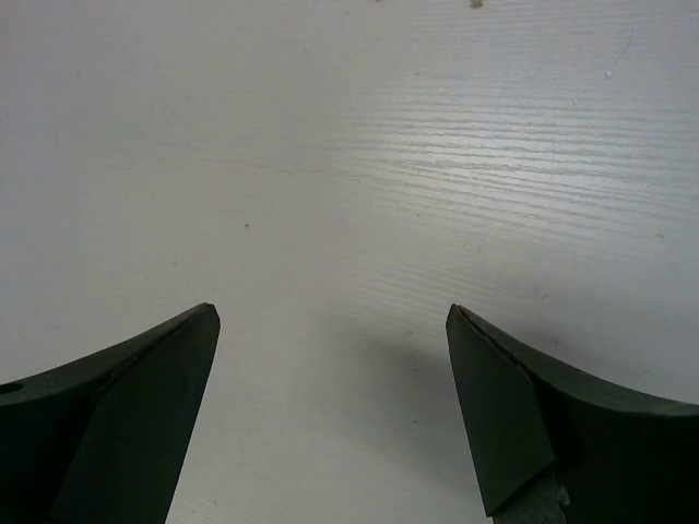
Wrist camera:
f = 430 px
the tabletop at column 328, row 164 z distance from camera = 260 mm
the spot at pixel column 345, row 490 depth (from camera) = 272 mm
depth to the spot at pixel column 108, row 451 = 83 mm
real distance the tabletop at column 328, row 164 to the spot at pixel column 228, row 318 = 127 mm
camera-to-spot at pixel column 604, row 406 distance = 66 mm
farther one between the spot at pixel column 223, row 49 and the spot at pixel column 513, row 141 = The spot at pixel column 223, row 49
